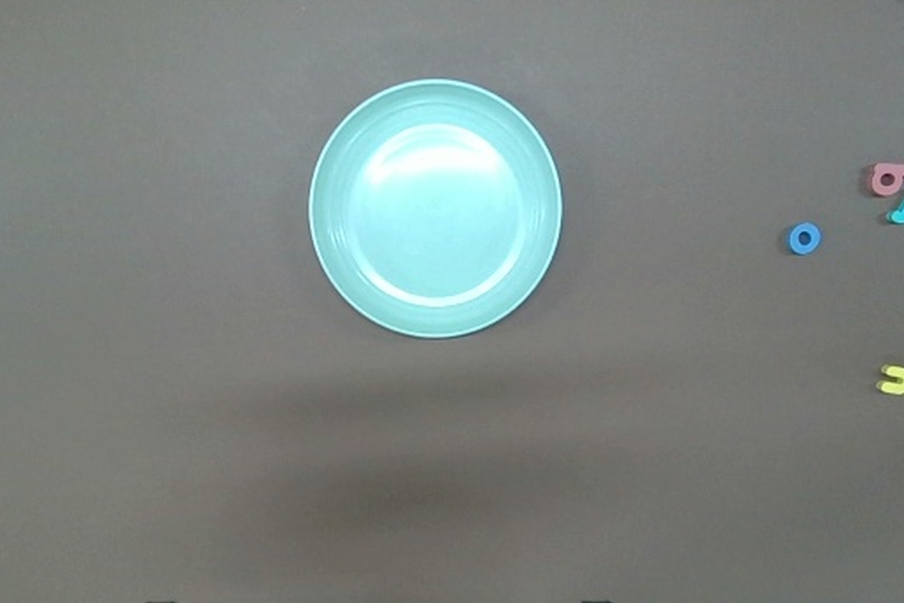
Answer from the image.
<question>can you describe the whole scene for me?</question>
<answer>an empty round turquoise plate sits on a plain grey-brown surface, with light reflecting off it. over on the right there's a small blue ring shape, and a few small pink, teal and yellow pieces are cut off by the edge of the photo.</answer>
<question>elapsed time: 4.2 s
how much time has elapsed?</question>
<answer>4.2 seconds</answer>
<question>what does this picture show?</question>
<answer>a turquoise plate on a plain grey-brown surface, with a few small colourful pieces near the right edge.</answer>
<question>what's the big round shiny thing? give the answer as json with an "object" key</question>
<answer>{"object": "plate"}</answer>
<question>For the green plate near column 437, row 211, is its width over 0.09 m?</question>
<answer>Yes.</answer>
